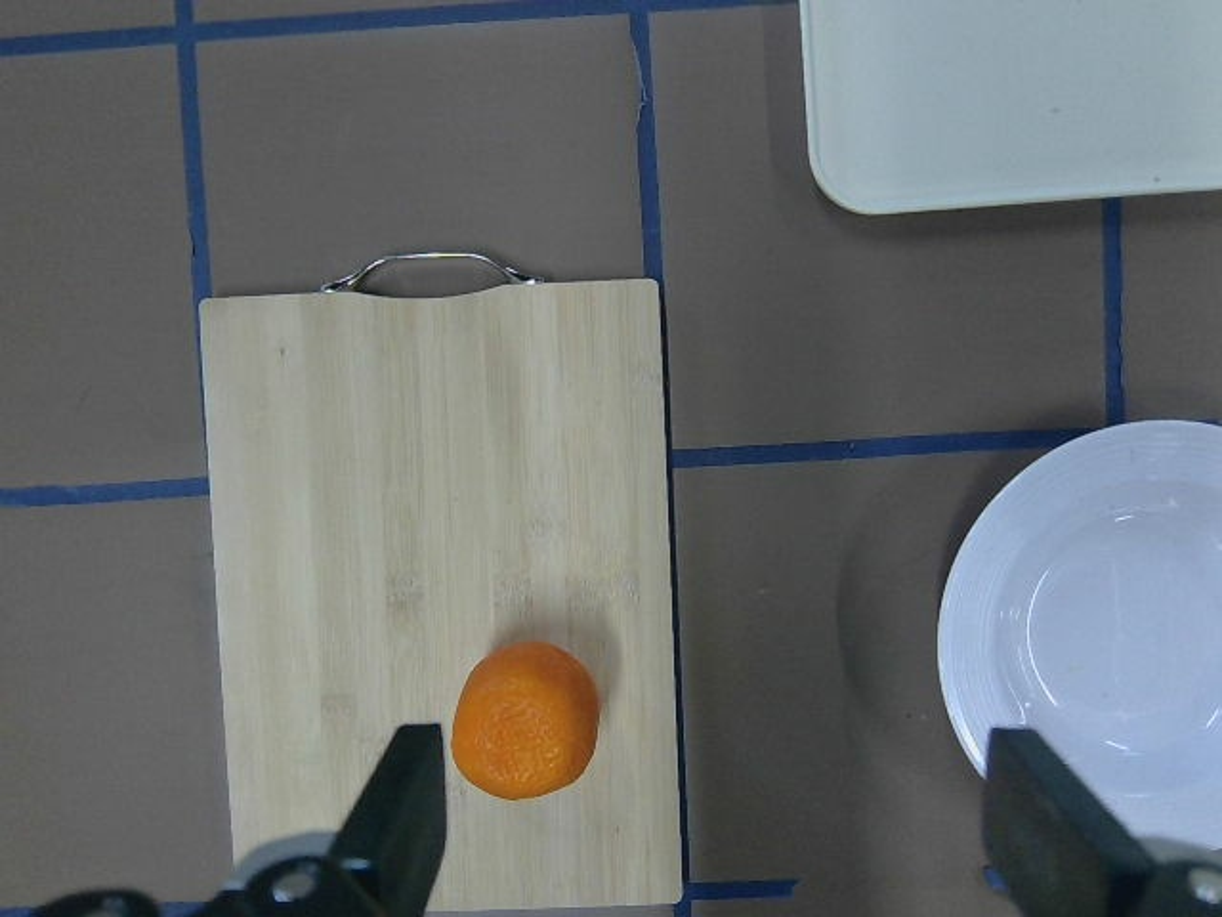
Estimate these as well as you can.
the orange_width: 6.8 cm
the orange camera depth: 40.6 cm
